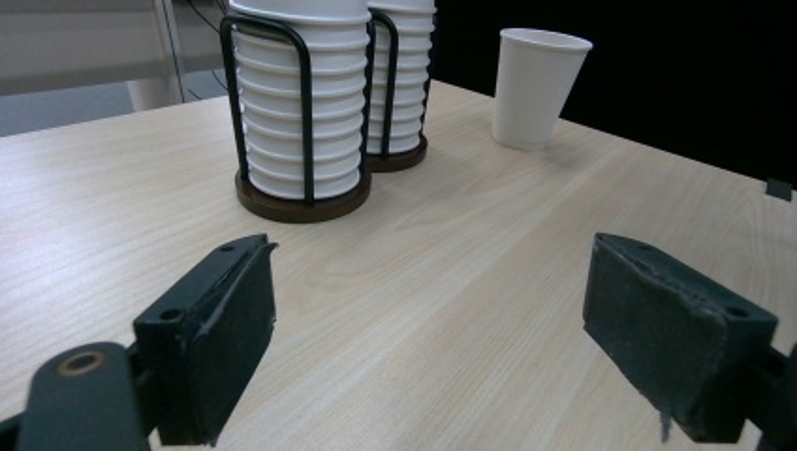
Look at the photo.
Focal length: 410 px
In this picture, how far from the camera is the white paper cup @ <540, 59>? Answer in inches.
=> 14.9 inches
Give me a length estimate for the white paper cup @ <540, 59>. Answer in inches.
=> 4.8 inches
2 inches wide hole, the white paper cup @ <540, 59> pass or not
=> no
